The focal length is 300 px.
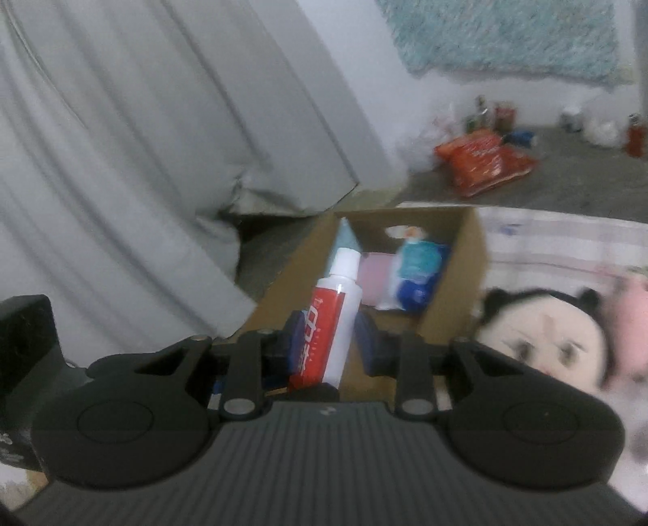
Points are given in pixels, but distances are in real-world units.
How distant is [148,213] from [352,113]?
3.421 feet

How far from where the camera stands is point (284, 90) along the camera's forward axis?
1.39 meters

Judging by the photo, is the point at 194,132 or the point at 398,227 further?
the point at 194,132

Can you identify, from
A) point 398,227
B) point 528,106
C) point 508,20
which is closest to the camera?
point 398,227

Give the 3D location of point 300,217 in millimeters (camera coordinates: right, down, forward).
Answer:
(-162, -192, 1828)

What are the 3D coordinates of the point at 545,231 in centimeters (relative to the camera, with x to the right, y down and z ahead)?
(35.3, -2.8, 39.5)

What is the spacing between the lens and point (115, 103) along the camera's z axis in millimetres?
1032

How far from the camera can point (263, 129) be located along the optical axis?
1.41 m

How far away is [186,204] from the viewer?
1447mm

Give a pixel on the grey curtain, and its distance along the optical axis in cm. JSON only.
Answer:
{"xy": [142, 162], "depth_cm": 121.7}

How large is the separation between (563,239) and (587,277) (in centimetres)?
8.4

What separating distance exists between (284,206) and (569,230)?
150.2 cm

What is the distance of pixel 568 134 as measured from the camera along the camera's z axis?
3.603ft

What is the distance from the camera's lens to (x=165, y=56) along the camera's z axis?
3.520ft

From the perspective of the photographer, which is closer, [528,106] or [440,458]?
[440,458]

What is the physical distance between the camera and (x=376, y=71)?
135.0 cm

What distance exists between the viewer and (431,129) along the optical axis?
4.620 feet

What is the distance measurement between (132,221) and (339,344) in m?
1.26
